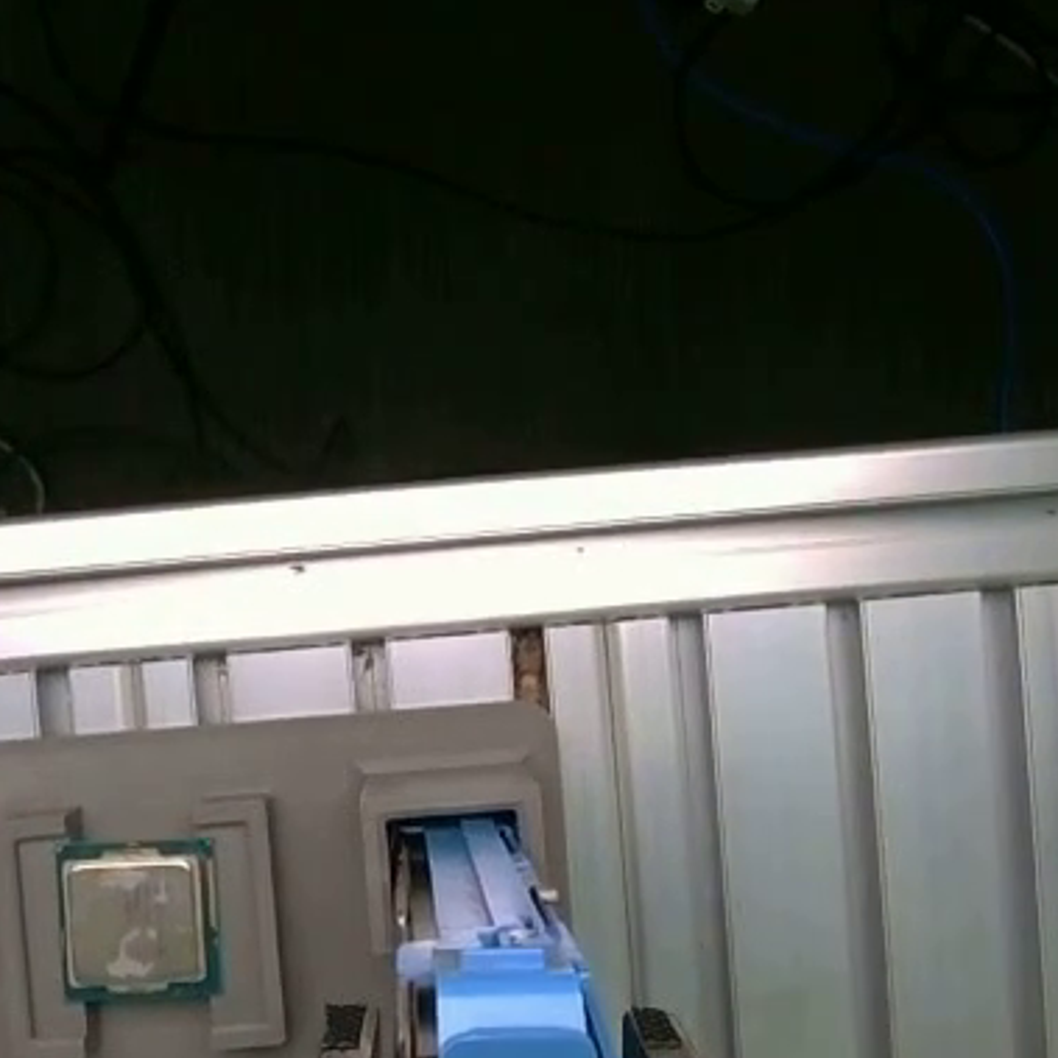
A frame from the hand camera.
After a pan to centre the processor chip at [132, 922] that stops halfway, on which side of centre does the processor chip at [132, 922] remain, right or left?
Answer: Left.
To get rid of the processor chip at [132, 922] with a single half-width crop, which side should I cut away, left or right?
Answer: Left.
